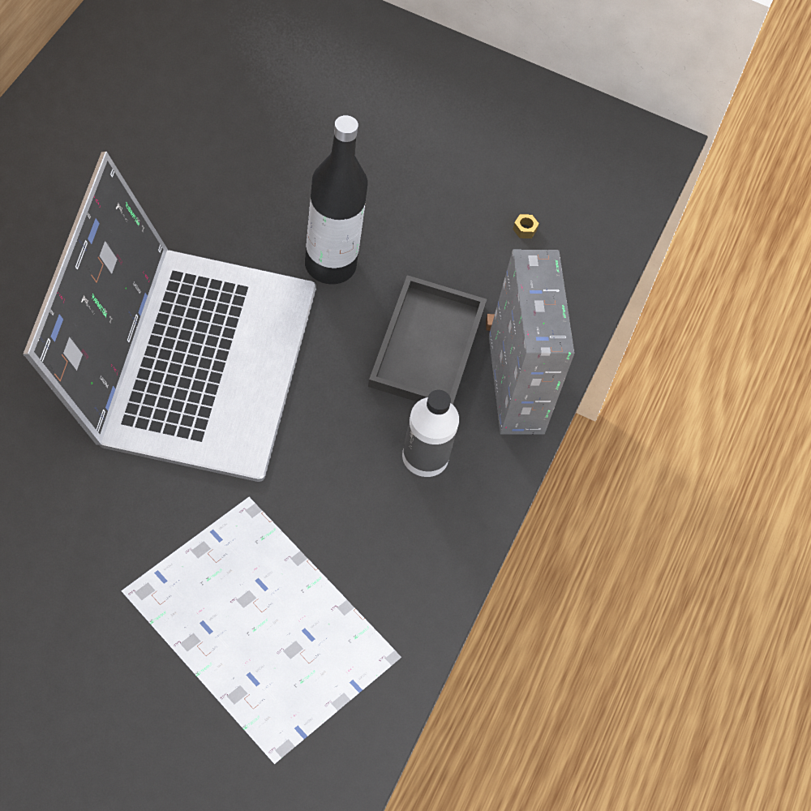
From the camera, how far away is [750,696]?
2.922 meters

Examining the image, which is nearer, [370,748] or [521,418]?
[370,748]

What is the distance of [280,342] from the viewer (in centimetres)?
214.6

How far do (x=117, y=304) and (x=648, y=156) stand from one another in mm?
883

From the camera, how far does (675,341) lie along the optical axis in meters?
3.336

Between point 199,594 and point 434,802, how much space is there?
0.979 meters

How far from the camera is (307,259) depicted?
2.208m

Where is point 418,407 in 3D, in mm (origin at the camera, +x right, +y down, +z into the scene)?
(17, 3, 1993)

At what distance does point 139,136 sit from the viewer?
232.7 centimetres

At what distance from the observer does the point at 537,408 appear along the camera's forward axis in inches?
81.37

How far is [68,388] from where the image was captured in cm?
195.7

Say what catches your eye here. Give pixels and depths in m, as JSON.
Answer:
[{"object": "laptop", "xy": [166, 341], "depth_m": 2.126}, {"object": "bottle", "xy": [336, 209], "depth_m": 2.077}]

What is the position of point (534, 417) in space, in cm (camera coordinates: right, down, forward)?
(17.6, 1.6, 208.7)

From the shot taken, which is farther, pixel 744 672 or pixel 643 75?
pixel 744 672

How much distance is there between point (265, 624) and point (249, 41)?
100.4 cm

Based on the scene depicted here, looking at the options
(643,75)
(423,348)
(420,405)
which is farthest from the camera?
(643,75)

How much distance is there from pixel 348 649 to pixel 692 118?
105.8 cm

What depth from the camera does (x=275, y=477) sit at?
80.64 inches
